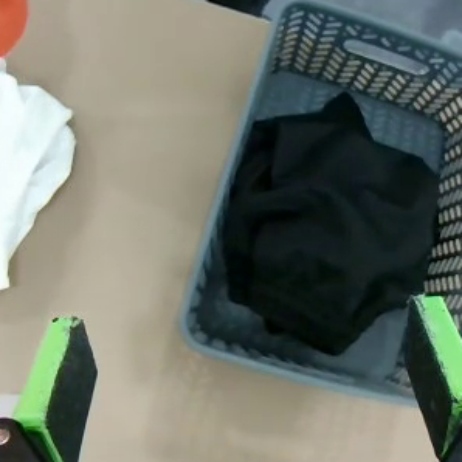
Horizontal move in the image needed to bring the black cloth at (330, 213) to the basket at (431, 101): right.
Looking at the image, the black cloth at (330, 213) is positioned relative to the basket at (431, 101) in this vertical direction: down.
